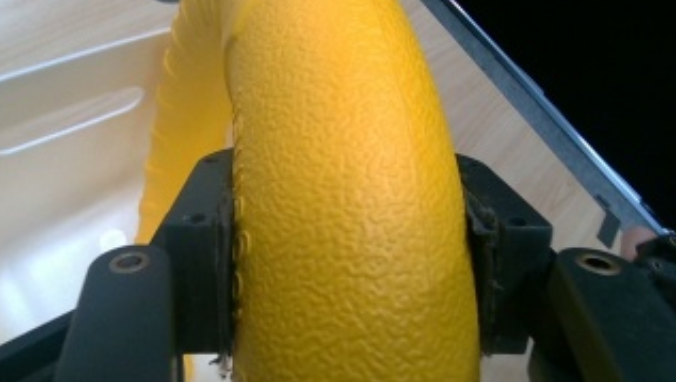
Looking through the camera, the spot at pixel (263, 265) is about 3 inches away.
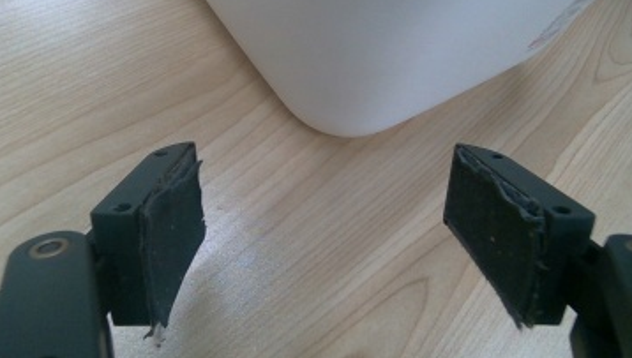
Looking through the camera, the spot at pixel (491, 96) is about 8 inches away.
